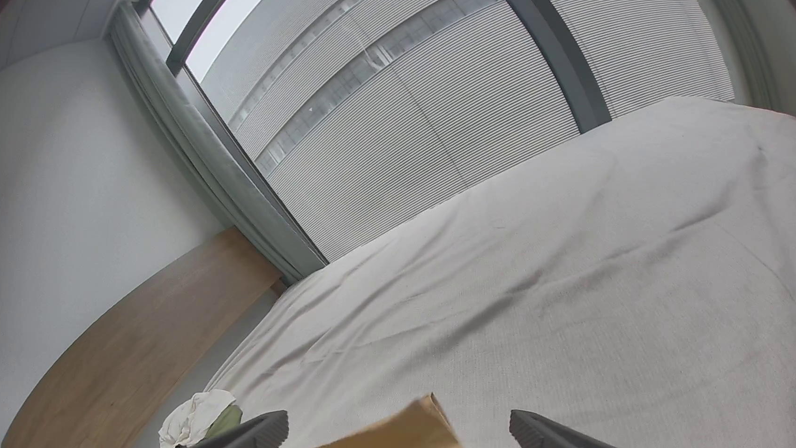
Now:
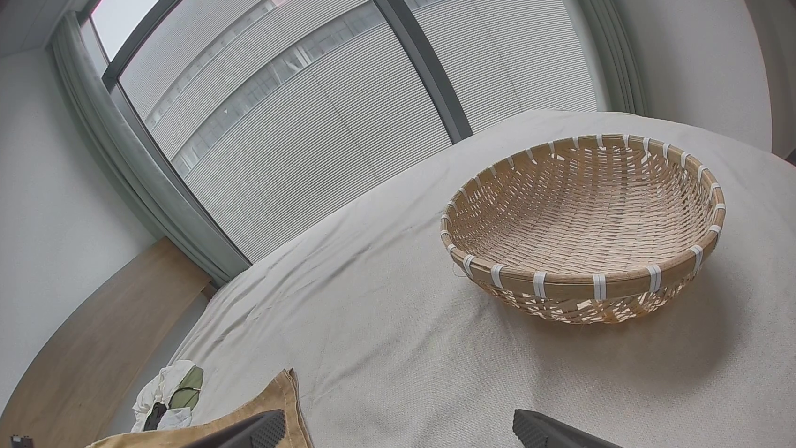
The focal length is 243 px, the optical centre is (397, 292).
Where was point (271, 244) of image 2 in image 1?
[354, 241]
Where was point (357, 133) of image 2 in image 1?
[465, 114]
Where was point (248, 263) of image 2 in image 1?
[324, 261]
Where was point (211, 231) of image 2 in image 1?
[284, 223]
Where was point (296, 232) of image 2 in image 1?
[382, 232]
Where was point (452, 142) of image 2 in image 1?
[582, 130]
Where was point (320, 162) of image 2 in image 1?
[418, 148]
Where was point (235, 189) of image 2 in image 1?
[314, 177]
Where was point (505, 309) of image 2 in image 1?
out of view
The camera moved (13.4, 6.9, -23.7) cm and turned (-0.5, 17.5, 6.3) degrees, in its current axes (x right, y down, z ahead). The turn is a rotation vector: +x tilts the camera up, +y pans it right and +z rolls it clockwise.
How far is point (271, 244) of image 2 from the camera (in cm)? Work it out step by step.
Same point in image 1: (354, 241)
Lens distortion: too large to triangulate
Depth by eye ≈ 129.9 cm
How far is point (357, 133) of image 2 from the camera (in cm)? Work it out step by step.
Same point in image 1: (465, 114)
Lens distortion: too large to triangulate
Depth by eye ≈ 104.3 cm
